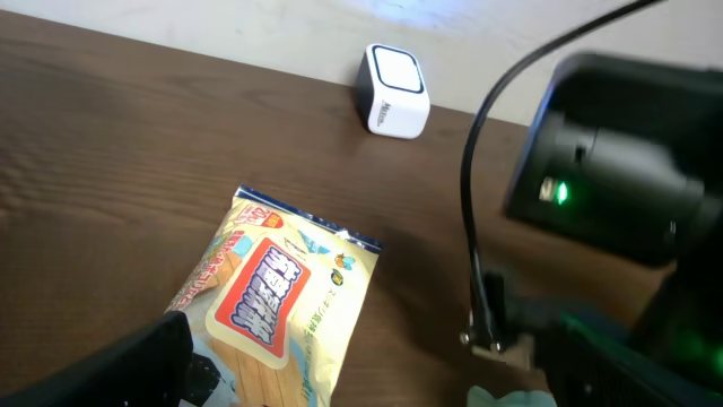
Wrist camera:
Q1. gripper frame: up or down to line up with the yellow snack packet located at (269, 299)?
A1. It's down in the gripper's frame.

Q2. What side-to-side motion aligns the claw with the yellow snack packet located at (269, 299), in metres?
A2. Looks like 0.057 m to the left.

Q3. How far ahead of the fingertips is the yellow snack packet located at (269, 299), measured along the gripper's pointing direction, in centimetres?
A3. Approximately 10.3 cm.

